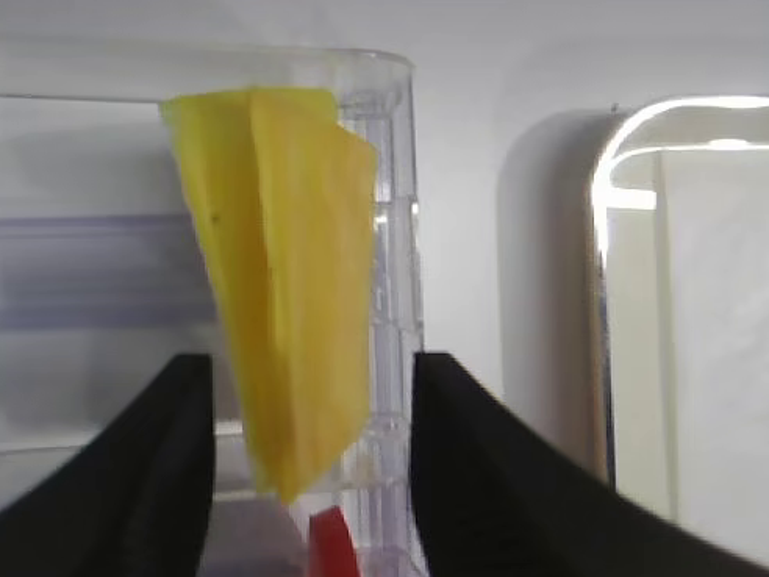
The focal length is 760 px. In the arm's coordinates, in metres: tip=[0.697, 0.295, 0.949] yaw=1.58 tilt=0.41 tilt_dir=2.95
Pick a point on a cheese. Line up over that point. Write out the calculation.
Cheese: at (277, 275)
Spot straight below the gripper: (296, 370)
Offset right in the picture ≈ -0.004 m
Offset up in the picture ≈ 0.020 m
Picture right, in the arm's axes = (cos(yaw), sin(yaw)) = (cos(1.58), sin(1.58)) = (-0.009, 1.000)
Picture up, in the arm's axes = (-sin(yaw), cos(yaw)) = (-1.000, -0.009)
Move = offset right · picture right + offset up · picture up = -0.004 · (-0.009, 1.000) + 0.020 · (-1.000, -0.009) = (-0.020, -0.004) m
Goal = tip + move = (0.697, 0.295) + (-0.020, -0.004) = (0.677, 0.291) m
Length of the move = √((-0.020)² + (-0.004)²) = 0.02040 m
Already lined up (within 0.02 m)? 0.02040 ≥ 0.02, so no
